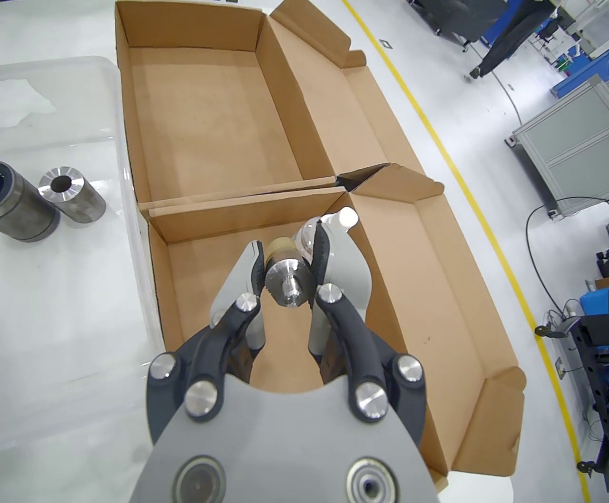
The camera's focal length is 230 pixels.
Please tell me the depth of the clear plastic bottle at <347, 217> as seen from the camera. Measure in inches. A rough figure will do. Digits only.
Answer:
7
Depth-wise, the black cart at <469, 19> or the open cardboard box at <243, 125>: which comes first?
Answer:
open cardboard box
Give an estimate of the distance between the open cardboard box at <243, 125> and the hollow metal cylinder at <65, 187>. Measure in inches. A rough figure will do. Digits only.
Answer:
9
